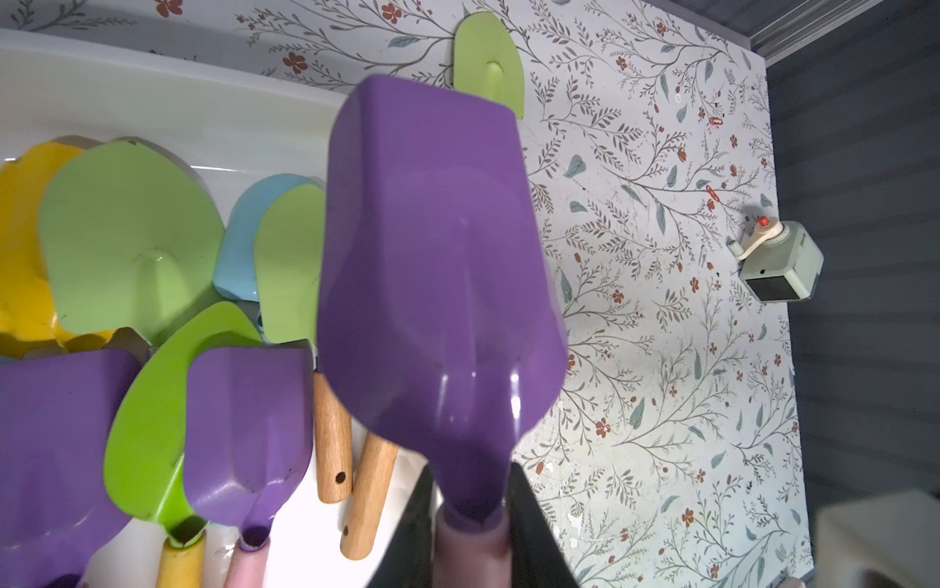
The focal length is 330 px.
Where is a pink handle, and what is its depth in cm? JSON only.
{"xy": [471, 556], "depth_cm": 6.8}
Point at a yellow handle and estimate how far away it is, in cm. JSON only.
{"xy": [181, 562], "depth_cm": 15.8}
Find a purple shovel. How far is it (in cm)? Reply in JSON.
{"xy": [249, 386], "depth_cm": 17.5}
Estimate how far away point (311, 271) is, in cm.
20.5
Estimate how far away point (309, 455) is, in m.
0.204
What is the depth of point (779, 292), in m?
0.415
